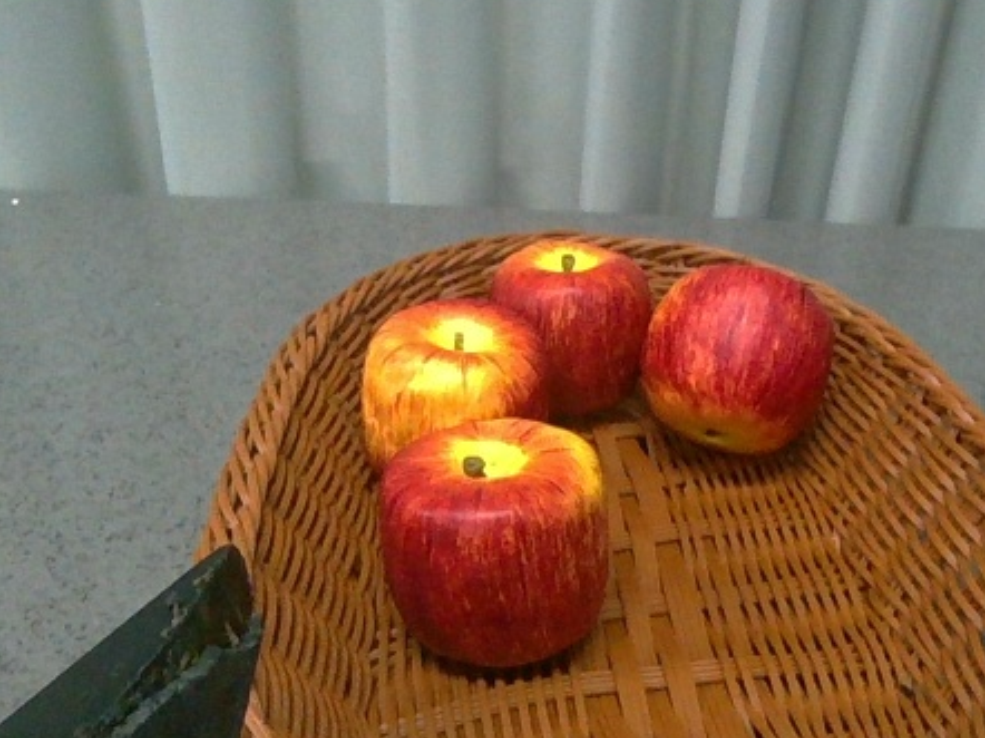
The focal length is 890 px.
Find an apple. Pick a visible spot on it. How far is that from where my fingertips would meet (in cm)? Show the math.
Where the fingertips would meet: at (605, 560), depth ≈ 10.2 cm
Apple: at (491, 505), depth ≈ 23.6 cm
Forward = object depth - fingertip depth = 23.6 - 10.2 = 13.4 cm
Right of the fingertips ≈ -1.8 cm
Down from the fingertips ≈ 1.4 cm
Straight-line distance = √(forward² + right² + down²) = √(13.4² + (-1.8)² + 1.4²) = 13.6 cm
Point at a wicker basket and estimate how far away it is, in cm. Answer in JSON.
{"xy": [778, 716], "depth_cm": 25.2}
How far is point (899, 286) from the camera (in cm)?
55.4
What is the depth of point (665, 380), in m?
0.329
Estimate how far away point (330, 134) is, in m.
0.686
